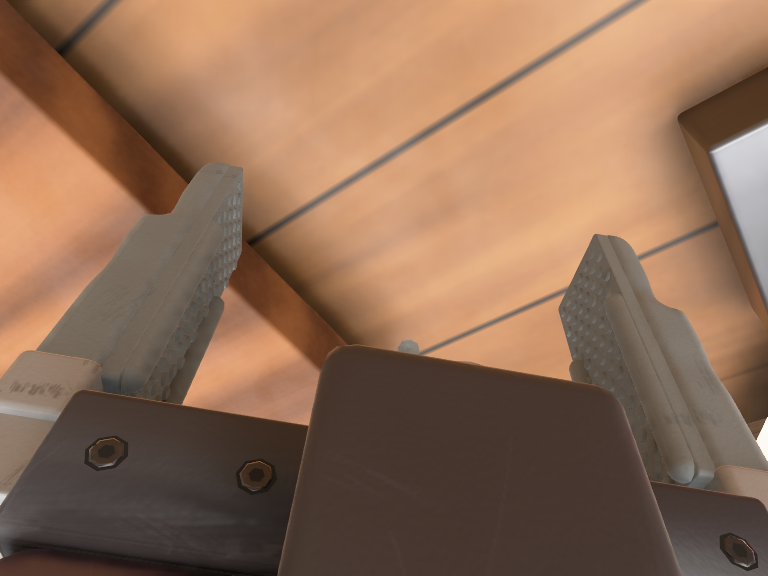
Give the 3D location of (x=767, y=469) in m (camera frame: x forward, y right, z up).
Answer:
(0.095, 0.065, -0.031)

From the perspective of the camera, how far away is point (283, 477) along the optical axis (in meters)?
0.07

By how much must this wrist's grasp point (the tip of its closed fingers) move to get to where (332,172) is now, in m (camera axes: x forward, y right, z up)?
(0.049, -0.027, 0.030)

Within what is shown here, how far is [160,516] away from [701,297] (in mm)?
233

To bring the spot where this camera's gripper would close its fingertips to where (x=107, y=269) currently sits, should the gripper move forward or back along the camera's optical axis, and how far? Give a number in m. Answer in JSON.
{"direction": "back", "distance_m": 0.052}

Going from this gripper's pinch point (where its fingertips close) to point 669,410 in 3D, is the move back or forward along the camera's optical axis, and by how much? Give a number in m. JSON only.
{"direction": "back", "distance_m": 0.054}

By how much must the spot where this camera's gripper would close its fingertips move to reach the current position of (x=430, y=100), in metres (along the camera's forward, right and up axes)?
(0.030, 0.008, 0.050)

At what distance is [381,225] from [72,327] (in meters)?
0.14

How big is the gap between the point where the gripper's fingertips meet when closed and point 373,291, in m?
0.09

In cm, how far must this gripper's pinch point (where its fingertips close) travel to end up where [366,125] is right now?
5.9

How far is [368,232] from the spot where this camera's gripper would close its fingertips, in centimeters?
6.7

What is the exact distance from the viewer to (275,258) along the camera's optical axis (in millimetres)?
233

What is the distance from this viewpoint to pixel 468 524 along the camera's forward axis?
43mm

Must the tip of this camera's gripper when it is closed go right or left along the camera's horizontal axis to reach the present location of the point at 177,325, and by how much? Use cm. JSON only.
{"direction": "left", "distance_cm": 4.9}

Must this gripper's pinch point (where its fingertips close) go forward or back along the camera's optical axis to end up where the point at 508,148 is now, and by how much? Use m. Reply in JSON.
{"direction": "forward", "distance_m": 0.039}

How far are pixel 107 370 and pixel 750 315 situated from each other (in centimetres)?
24.8

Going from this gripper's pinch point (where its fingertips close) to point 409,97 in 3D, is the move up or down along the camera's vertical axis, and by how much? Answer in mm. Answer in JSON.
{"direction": "up", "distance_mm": 51}

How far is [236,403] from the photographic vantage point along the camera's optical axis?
0.23 metres

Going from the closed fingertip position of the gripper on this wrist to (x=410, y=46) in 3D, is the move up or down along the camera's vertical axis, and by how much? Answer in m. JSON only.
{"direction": "up", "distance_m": 0.064}

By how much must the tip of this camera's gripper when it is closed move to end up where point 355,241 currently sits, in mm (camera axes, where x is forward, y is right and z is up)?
(68, -19, 6)
